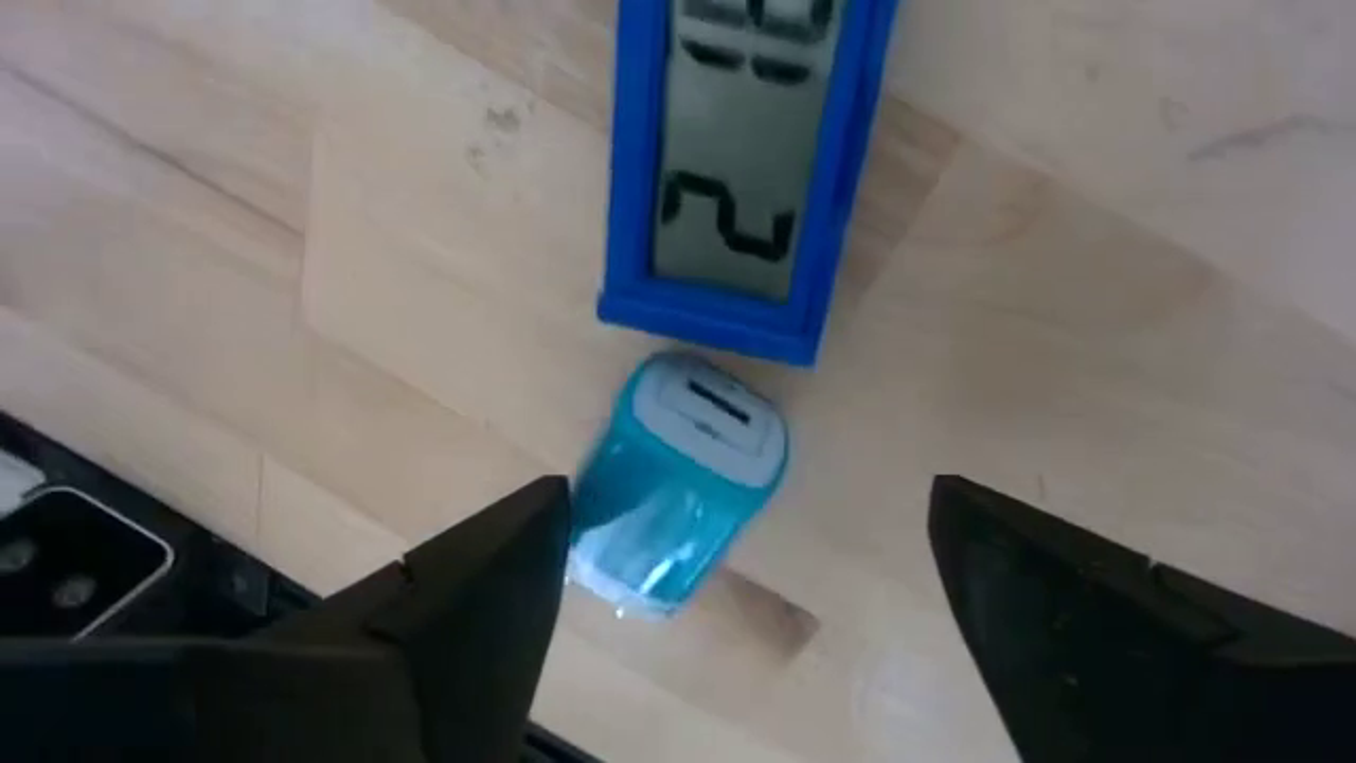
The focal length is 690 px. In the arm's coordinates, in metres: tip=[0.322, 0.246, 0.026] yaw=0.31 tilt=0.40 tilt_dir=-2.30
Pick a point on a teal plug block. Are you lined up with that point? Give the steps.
Teal plug block: at (679, 486)
Where the gripper would land: (749, 501)
Gap right in the image ≈ -0.010 m
Gap up in the image ≈ 0.004 m
Image right, in the arm's axes = (cos(yaw), sin(yaw)) = (cos(0.31), sin(0.31)) = (0.952, 0.305)
Image up, in the arm's axes = (-sin(yaw), cos(yaw)) = (-0.305, 0.952)
Move = gap right * image right + gap up * image up = -0.010 * (0.952, 0.305) + 0.004 * (-0.305, 0.952) = (-0.011, 0.001) m
Goal = tip + move = (0.322, 0.246) + (-0.011, 0.001) = (0.311, 0.247) m
Distance to move = sqrt((-0.011)^2 + 0.001^2) = 0.011 m
Lined up (within 0.02 m)? 0.011 < 0.02, so yes
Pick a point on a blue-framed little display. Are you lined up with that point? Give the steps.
Blue-framed little display: at (746, 157)
Where the gripper would land: (749, 501)
Gap right in the image ≈ -0.007 m
Gap up in the image ≈ 0.050 m
Image right, in the arm's axes = (cos(yaw), sin(yaw)) = (cos(0.31), sin(0.31)) = (0.952, 0.305)
Image up, in the arm's axes = (-sin(yaw), cos(yaw)) = (-0.305, 0.952)
Move = gap right * image right + gap up * image up = -0.007 * (0.952, 0.305) + 0.050 * (-0.305, 0.952) = (-0.022, 0.045) m
Goal = tip + move = (0.322, 0.246) + (-0.022, 0.045) = (0.300, 0.291) m
Distance to move = sqrt((-0.022)^2 + 0.045^2) = 0.050 m
Lined up (within 0.02 m)? 0.050 >= 0.02, so no
